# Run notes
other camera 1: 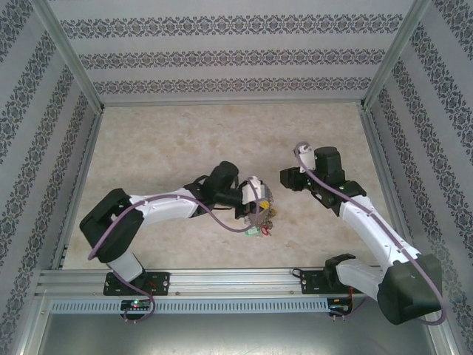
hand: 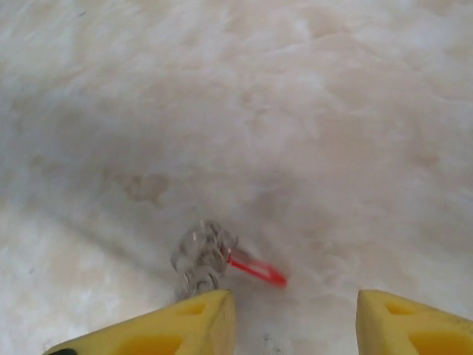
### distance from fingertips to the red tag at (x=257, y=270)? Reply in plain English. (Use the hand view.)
I'd put it at 6.9 inches.

